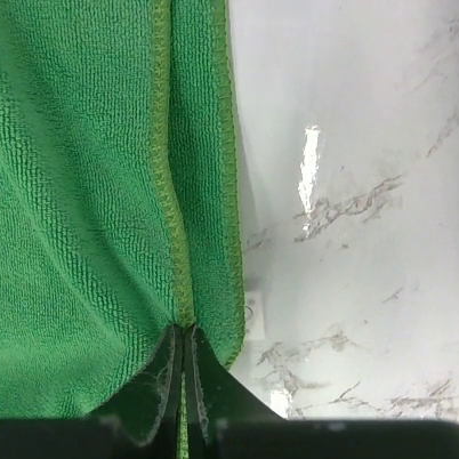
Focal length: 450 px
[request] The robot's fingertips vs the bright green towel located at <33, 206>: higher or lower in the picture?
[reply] lower
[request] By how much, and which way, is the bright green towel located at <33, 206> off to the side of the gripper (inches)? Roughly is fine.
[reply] left by 2
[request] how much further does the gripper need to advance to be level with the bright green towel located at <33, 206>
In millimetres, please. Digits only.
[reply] 28
